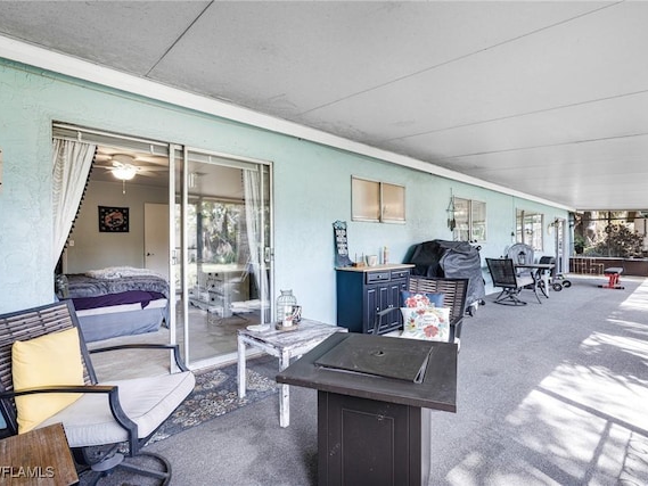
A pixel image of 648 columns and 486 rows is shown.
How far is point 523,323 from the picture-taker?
17.2 feet

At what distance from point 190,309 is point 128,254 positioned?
519 centimetres

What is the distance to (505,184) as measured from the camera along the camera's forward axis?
27.1 feet

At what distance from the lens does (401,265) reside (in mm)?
5066

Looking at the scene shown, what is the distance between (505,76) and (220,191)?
2.91m

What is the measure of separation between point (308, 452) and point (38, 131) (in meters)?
2.80

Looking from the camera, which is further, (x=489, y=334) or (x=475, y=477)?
(x=489, y=334)

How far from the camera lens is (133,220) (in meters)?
8.01

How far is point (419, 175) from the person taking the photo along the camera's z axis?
20.5 feet

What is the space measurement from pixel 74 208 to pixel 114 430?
1.92m

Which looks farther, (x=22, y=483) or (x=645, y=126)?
(x=645, y=126)

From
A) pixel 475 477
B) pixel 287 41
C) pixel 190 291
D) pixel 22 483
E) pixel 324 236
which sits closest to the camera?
pixel 22 483

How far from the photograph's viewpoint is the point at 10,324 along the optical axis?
6.90 ft

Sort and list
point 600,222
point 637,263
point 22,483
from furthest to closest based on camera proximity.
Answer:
point 600,222 > point 637,263 > point 22,483

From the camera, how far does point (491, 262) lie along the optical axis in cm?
706

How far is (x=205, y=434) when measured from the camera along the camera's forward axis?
94.3 inches

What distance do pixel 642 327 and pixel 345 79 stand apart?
5581mm

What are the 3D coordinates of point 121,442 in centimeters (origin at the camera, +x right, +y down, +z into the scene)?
(-95, 94, 172)

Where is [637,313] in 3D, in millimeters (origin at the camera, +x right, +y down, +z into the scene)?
(5459, 1231, 5956)

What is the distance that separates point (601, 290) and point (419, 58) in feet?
30.4

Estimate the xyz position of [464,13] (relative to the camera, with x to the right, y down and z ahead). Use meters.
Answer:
(0.80, -1.30, 1.99)

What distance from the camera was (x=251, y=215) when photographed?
399 cm

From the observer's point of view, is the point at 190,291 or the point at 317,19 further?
the point at 190,291
